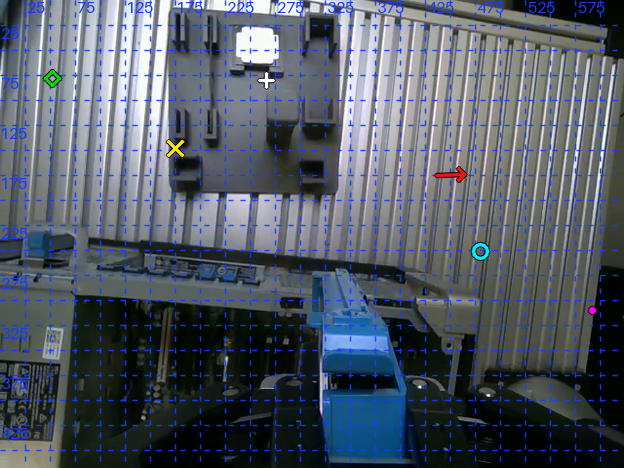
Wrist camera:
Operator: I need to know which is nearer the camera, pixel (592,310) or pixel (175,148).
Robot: pixel (175,148)
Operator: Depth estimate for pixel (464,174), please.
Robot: ~20.3 inches
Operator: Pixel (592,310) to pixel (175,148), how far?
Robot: ~24.4 inches
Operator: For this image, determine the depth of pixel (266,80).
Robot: ~18.5 inches
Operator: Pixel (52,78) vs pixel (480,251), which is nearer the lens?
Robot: pixel (52,78)
